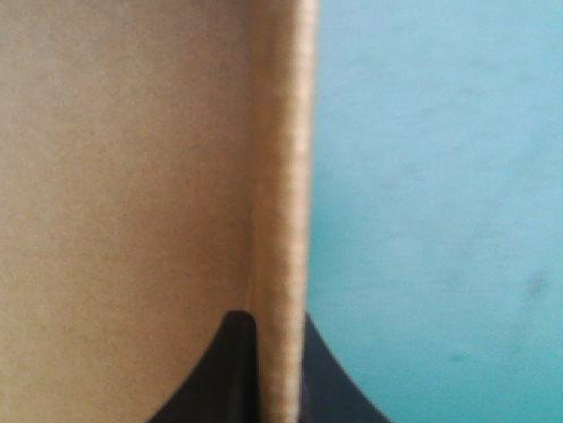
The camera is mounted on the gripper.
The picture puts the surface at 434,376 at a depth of 0.216 m.
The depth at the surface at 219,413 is 0.079 m.
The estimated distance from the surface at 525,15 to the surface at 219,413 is 0.173 m.
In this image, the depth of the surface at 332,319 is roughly 0.208 m.
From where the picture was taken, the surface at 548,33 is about 0.194 m away.
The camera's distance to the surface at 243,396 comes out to 0.086 m.
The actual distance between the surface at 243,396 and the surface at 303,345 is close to 0.017 m.
